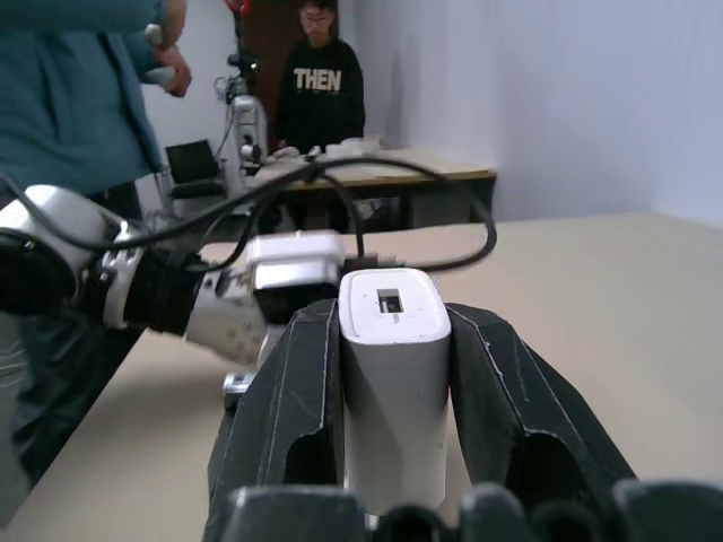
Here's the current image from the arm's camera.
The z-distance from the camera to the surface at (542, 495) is 6.2 centimetres.
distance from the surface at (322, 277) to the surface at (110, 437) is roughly 21.6 centimetres
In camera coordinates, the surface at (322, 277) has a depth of 20.8 centimetres.
